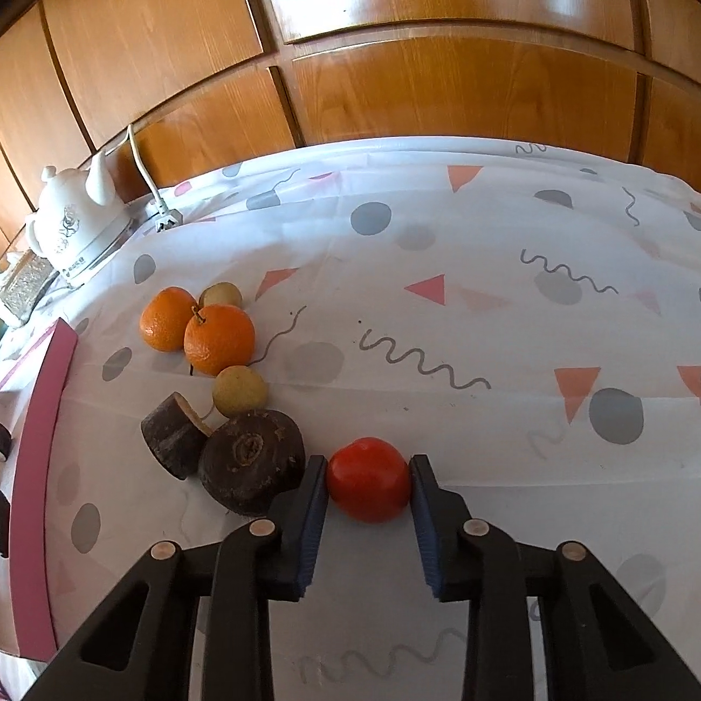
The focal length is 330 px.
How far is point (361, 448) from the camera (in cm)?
10.3
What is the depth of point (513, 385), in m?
0.138
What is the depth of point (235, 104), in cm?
27.3
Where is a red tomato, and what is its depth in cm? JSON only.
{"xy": [367, 473], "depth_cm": 9.8}
